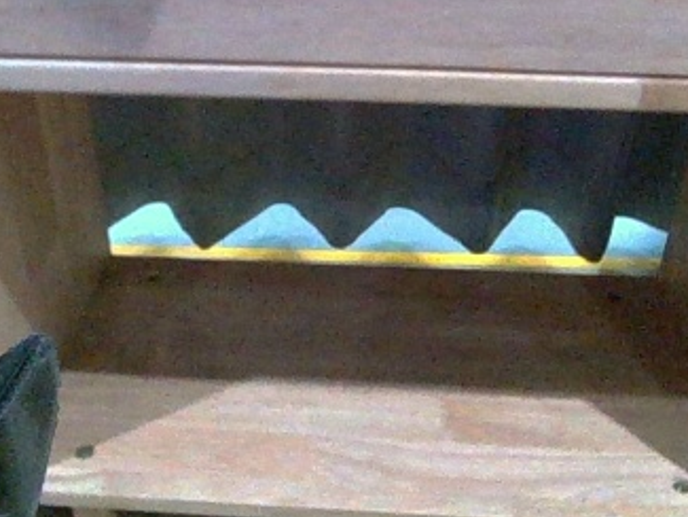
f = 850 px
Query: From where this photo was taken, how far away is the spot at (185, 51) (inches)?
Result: 16.4 inches.
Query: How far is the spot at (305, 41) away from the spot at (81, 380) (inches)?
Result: 17.5 inches.
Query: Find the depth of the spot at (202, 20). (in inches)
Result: 15.9 inches.
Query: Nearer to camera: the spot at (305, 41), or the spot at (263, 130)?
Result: The spot at (305, 41).
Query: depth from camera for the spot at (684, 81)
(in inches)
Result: 16.3 inches.
